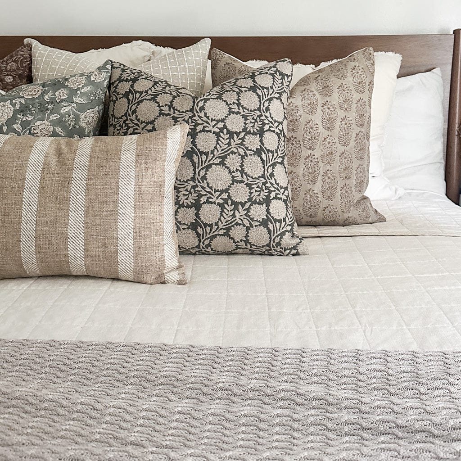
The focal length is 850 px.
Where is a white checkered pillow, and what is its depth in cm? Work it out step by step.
Location: (158, 67)
Endpoints: (32, 59), (205, 64)
Size in the image = sqrt((205 - 32)^2 + (64 - 59)^2) = 173 px
True size: about 49.6 cm
Distance from the camera = focal length * true size / size in the image = 850 * 49.6 / 173 = 243.7 cm
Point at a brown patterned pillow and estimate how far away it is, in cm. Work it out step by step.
Location: (327, 139)
Endpoints: (313, 71), (345, 225)
Size in the image = sqrt((345 - 313)^2 + (225 - 71)^2) = 157 px
True size: about 43.6 cm
Distance from the camera = focal length * true size / size in the image = 850 * 43.6 / 157 = 236.1 cm
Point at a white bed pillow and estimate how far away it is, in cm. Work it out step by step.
Location: (379, 123)
Endpoints: (379, 199), (382, 52)
Size in the image = sqrt((382 - 379)^2 + (199 - 52)^2) = 147 px
True size: about 45.3 cm
Distance from the camera = focal length * true size / size in the image = 850 * 45.3 / 147 = 261.9 cm
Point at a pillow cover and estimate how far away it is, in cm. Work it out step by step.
Location: (221, 156)
Endpoints: (117, 63), (286, 254)
Size in the image = sqrt((286 - 117)^2 + (254 - 63)^2) = 255 px
True size: about 64.8 cm
Distance from the camera = focal length * true size / size in the image = 850 * 64.8 / 255 = 216.0 cm
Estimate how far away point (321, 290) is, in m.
1.988
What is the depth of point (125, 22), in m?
2.900
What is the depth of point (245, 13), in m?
2.894
